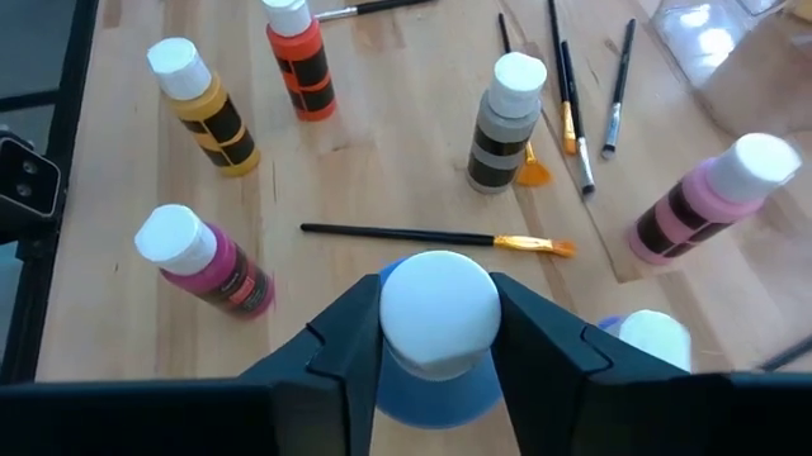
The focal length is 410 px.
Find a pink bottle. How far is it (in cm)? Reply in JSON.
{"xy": [720, 191], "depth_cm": 19.7}
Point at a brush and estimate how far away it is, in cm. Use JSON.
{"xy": [514, 242], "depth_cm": 26.8}
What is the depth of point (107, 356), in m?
0.248
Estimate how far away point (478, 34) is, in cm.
36.1
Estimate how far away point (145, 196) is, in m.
0.297
